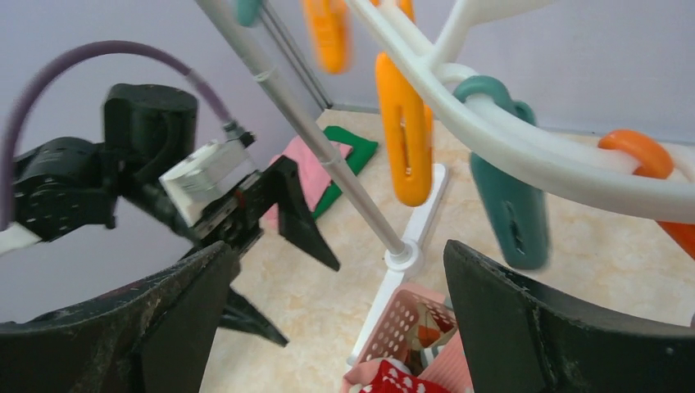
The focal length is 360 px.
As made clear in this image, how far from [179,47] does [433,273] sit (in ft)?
2.21

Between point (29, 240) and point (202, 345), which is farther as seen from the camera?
point (29, 240)

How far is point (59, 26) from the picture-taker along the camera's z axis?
0.60 meters

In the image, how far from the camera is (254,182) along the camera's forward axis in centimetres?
30.4

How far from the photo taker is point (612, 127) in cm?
53.8

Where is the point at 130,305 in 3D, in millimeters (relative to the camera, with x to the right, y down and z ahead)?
(-49, 24, 80)

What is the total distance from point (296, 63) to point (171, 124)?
0.69 metres

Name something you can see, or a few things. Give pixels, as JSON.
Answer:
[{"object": "hanger", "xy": [508, 141]}]

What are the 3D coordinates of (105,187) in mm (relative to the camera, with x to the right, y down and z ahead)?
(-213, -10, 308)

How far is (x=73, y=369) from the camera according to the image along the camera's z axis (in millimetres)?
61

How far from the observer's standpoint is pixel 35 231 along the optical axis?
29.5cm

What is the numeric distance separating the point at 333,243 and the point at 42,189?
452 millimetres

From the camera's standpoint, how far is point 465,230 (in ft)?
1.81

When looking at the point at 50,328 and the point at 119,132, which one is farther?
the point at 119,132

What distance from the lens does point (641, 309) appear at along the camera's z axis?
15.37 inches

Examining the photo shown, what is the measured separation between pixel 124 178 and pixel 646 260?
57.2cm

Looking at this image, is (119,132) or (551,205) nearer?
(119,132)

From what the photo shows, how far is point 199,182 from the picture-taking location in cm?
24.4
